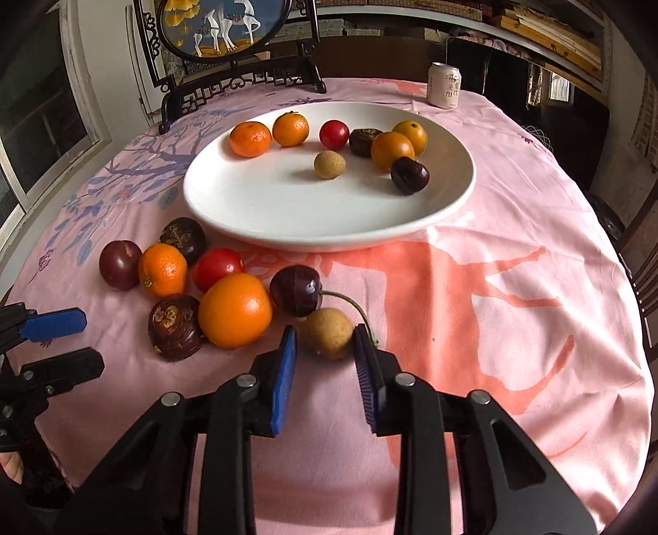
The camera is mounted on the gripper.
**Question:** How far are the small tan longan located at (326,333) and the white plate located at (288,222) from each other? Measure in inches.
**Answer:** I'd say 3.7 in.

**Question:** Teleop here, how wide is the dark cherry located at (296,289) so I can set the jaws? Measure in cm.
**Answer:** About 2.6 cm.

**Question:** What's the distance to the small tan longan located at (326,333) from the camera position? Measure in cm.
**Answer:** Roughly 11.0 cm.

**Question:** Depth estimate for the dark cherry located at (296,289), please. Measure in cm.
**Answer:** 12.0 cm from the camera.

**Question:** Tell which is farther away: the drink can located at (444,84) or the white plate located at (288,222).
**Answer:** The drink can is further.

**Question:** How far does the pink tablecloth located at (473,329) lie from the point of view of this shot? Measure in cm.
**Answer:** Maybe 12.1 cm.

